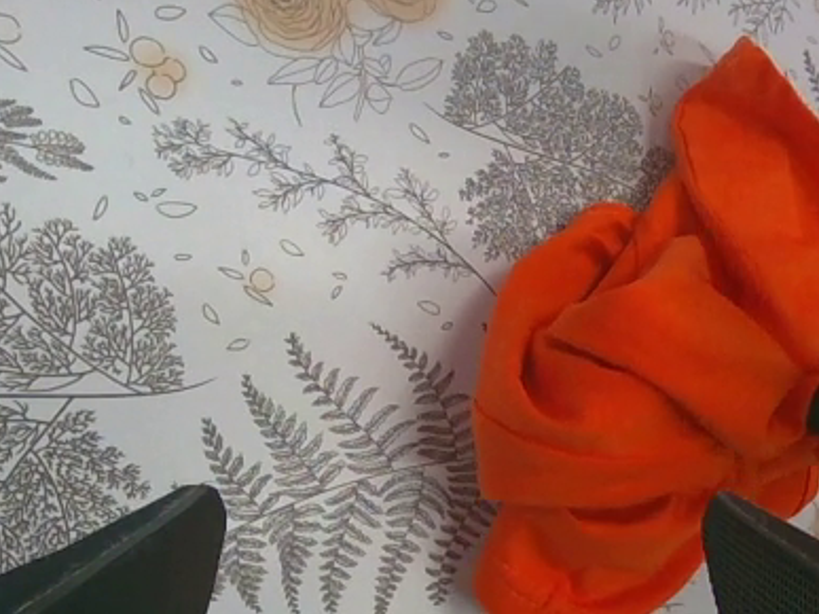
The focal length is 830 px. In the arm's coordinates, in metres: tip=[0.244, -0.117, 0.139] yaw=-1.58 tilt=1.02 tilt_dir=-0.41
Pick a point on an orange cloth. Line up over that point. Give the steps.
Orange cloth: at (661, 339)
Going straight down, the gripper lands at: (245, 472)
Offset right in the picture ≈ 0.096 m
Offset up in the picture ≈ 0.039 m
Picture right, in the arm's axes = (cos(yaw), sin(yaw)) = (cos(-1.58), sin(-1.58)) = (-0.009, -1.000)
Picture up, in the arm's axes = (-sin(yaw), cos(yaw)) = (1.000, -0.009)
Move = offset right × picture right + offset up × picture up = 0.096 × (-0.009, -1.000) + 0.039 × (1.000, -0.009) = (0.038, -0.096) m
New position = tip + move = (0.244, -0.117) + (0.038, -0.096) = (0.282, -0.213) m
Distance to move = √(0.038² + (-0.096)²) = 0.103 m
Lined up to begin with (within 0.02 m)? 0.103 ≥ 0.02, so no
